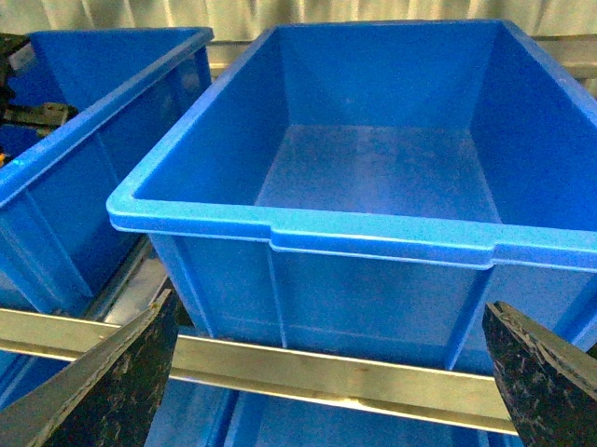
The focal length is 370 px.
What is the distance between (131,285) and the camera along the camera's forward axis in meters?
0.399

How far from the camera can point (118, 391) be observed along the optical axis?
73mm

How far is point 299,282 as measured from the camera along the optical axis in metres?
0.254

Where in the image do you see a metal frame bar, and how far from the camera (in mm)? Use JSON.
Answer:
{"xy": [326, 367], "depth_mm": 310}

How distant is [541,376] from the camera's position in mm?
77

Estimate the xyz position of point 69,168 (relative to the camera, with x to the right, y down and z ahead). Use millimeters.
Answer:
(-214, -56, 344)

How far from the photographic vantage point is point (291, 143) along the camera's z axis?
642mm

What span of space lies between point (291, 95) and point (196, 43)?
0.182 m

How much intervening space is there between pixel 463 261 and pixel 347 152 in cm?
44.3

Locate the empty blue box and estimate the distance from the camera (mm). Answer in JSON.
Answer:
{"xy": [307, 228], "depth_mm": 200}

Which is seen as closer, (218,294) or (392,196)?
(218,294)

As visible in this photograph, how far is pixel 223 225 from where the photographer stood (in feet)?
0.704

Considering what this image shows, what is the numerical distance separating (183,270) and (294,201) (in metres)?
0.278

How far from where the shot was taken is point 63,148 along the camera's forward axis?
32.5 cm

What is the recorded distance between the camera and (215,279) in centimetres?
27.5

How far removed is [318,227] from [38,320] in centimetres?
31.3

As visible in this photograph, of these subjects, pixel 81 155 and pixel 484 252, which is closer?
pixel 484 252

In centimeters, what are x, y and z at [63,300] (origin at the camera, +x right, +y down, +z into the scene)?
(-23.1, 7.1, 36.3)
